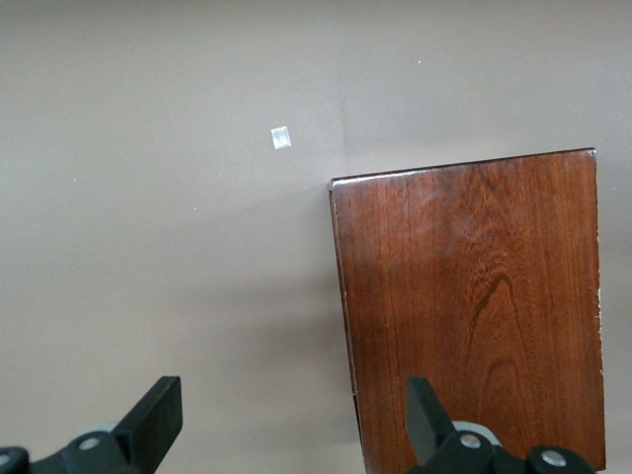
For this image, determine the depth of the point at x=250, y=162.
Approximately 571 millimetres.
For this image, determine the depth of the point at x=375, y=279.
Approximately 379 millimetres.
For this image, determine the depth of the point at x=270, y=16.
Approximately 546 millimetres.
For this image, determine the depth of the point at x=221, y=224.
Approximately 582 millimetres.
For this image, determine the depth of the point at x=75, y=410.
Approximately 616 millimetres.
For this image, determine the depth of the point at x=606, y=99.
Approximately 562 millimetres.
